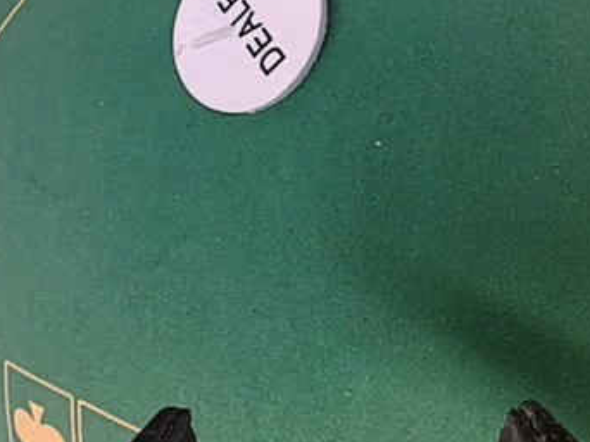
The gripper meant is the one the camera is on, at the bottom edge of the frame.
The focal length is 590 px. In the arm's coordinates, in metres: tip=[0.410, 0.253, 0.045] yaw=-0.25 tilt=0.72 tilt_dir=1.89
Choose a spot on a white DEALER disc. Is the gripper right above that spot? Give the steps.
White DEALER disc: pixel (252, 12)
Spot straight below the gripper: (411, 387)
Offset right in the picture ≈ -0.038 m
Offset up in the picture ≈ 0.091 m
Picture right, in the arm's axes = (cos(yaw), sin(yaw)) = (cos(-0.25), sin(-0.25)) = (0.969, -0.247)
Picture up, in the arm's axes = (-sin(yaw), cos(yaw)) = (0.247, 0.969)
Move = offset right × picture right + offset up × picture up = -0.038 × (0.969, -0.247) + 0.091 × (0.247, 0.969) = (-0.014, 0.098) m
New position = tip + move = (0.410, 0.253) + (-0.014, 0.098) = (0.396, 0.351) m
Distance to move = √((-0.014)² + 0.098²) = 0.099 m
Lined up (within 0.02 m)? 0.099 ≥ 0.02, so no
